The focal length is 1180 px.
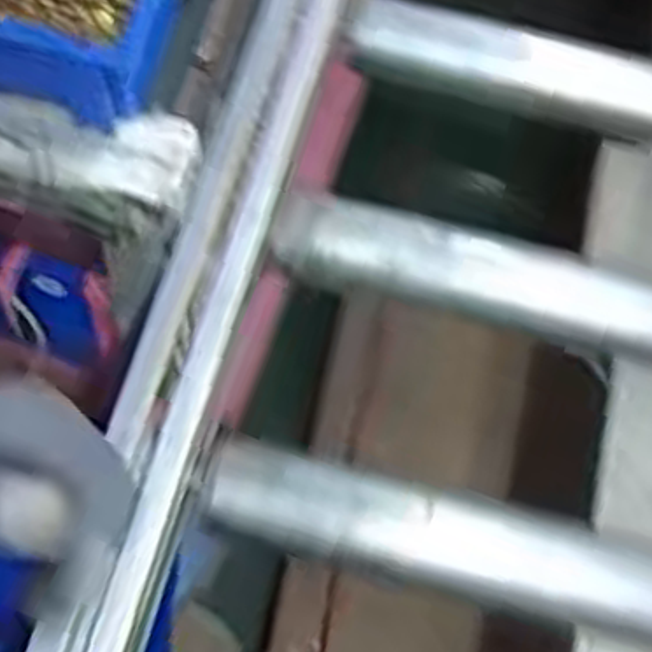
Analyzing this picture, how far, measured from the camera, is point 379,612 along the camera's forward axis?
107.4cm

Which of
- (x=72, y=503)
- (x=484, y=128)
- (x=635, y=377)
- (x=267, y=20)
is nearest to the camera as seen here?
(x=72, y=503)

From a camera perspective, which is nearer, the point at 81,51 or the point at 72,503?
the point at 72,503

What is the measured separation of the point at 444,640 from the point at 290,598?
155 mm

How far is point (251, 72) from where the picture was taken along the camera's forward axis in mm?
670

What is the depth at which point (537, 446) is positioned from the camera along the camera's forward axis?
100.6cm

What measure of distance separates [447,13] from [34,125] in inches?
10.15

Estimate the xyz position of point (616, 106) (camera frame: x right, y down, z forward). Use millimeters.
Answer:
(173, -131, 701)

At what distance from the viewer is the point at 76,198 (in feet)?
1.943

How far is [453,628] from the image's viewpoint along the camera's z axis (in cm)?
104.3

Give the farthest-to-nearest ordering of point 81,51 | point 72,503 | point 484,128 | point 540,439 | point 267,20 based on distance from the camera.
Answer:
point 484,128 > point 540,439 > point 267,20 > point 81,51 > point 72,503

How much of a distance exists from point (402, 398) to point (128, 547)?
1.706 feet

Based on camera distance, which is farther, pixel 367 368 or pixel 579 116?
pixel 367 368

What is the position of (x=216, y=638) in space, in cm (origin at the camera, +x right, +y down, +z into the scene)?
(-10.6, 30.2, 115.5)

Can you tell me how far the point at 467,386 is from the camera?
103.4cm

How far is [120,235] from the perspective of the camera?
605mm

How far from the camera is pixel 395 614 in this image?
3.502 ft

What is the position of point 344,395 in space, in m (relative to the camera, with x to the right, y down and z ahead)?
(0.016, 0.061, 1.047)

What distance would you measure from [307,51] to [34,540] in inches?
14.83

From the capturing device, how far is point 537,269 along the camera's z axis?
25.06 inches

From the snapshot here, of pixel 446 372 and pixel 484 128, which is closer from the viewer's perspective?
pixel 446 372

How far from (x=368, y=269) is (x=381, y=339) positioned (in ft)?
1.333

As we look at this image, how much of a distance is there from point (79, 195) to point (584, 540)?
30.1 cm
